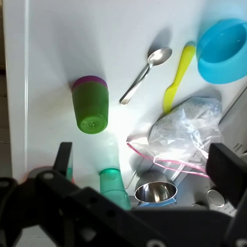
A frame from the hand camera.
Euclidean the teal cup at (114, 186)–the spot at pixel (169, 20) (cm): 45
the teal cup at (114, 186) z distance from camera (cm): 71
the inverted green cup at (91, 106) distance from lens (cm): 45
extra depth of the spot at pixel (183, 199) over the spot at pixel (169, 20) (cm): 37
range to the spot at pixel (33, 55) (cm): 44
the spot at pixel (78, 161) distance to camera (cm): 70
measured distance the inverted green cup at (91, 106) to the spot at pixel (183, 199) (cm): 52
